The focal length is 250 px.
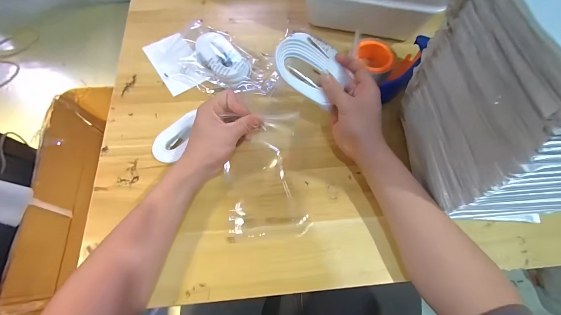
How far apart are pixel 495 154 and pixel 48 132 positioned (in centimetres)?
94.2

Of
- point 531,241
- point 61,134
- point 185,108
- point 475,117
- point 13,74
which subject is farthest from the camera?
point 13,74

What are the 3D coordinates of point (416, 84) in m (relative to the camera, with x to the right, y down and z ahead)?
(0.202, -0.108, 0.368)

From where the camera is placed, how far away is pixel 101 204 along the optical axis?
370mm

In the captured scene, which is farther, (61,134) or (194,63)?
(61,134)

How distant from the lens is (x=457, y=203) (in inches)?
11.91

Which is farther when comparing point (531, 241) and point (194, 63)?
point (531, 241)

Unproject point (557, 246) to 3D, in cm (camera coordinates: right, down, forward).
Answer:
(62.6, 20.1, 56.1)

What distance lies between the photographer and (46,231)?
59.6cm

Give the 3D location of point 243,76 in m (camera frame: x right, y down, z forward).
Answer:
(-0.065, -0.145, 0.442)

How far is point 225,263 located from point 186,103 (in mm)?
274

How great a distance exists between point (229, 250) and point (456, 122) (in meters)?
0.332

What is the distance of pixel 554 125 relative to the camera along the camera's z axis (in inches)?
6.89

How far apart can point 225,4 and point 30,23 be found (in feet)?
6.005

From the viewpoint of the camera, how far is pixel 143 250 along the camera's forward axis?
290mm

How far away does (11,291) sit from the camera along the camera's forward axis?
527mm

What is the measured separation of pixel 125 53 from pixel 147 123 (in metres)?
0.165

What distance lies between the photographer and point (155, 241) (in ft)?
0.976

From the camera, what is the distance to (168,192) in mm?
316

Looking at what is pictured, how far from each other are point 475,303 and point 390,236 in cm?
10.7

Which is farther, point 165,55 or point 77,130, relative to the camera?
point 77,130

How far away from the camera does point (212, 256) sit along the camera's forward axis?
1.114 feet

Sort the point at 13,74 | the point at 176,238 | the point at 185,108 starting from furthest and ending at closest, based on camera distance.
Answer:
the point at 13,74 → the point at 185,108 → the point at 176,238
